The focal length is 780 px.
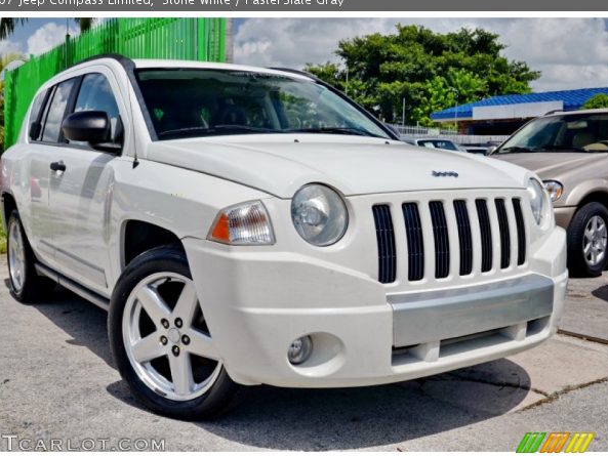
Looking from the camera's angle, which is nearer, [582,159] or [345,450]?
[345,450]

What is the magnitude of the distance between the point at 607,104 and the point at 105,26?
1665cm

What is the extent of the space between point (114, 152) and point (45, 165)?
115 cm

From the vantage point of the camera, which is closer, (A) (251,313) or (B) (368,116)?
(A) (251,313)

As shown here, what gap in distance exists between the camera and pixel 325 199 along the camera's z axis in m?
3.18

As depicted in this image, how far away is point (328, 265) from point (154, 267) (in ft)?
2.86

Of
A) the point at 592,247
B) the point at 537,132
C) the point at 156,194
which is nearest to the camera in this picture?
the point at 156,194

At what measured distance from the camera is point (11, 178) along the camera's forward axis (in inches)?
232

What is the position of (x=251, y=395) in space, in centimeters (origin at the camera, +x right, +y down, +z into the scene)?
(-26, 83, 387)

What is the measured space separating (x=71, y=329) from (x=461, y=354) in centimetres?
295

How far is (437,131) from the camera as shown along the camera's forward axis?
40070mm

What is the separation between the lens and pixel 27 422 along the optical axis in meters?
3.50

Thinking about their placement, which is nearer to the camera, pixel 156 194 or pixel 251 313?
pixel 251 313

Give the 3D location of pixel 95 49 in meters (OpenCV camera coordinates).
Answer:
(-3.02, -2.59, 11.29)

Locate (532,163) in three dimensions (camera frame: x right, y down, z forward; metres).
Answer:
(2.23, -0.63, 7.65)

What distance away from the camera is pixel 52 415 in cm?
359

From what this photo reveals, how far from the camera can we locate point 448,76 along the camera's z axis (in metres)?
63.2

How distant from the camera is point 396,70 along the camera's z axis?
62.7 meters

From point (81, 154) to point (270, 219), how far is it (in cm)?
201

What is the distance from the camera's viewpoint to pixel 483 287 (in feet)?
11.4

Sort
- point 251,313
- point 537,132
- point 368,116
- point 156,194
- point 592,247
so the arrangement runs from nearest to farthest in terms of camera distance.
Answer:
point 251,313 → point 156,194 → point 368,116 → point 592,247 → point 537,132

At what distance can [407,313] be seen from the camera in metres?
3.11

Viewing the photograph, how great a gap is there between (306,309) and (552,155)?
559cm
